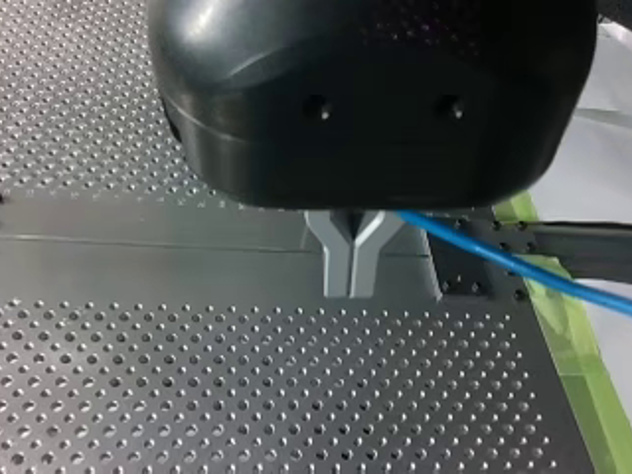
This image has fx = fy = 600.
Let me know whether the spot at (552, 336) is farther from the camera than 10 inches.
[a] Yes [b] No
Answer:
[a]
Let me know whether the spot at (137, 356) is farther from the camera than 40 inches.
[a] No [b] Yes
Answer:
[a]
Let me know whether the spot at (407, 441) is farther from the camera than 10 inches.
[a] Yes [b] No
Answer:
[a]
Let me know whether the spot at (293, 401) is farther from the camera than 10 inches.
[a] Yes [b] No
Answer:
[a]
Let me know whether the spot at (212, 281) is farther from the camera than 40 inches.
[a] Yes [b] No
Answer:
[b]
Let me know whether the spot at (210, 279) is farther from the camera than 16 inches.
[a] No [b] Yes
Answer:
[b]
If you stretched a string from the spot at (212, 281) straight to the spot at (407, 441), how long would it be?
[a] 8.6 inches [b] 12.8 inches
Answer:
[a]
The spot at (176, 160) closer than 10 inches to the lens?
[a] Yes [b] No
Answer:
[b]
